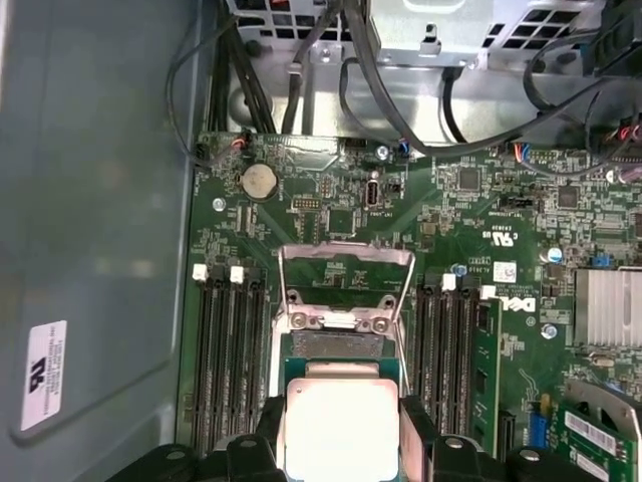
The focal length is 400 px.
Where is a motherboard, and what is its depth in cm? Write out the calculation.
Pixel: (512, 246)
Opposite edges: (185, 292), (608, 305)
Span in pixels = √((608 − 185)² + (305 − 292)²) = 423 px
True span ≈ 23.7 cm
Depth = focal length × true span / span in pixels = 400 × 23.7 / 423 = 22.4 cm
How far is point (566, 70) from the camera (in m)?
0.251
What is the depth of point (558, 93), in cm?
25.0
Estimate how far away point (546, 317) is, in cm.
22.7
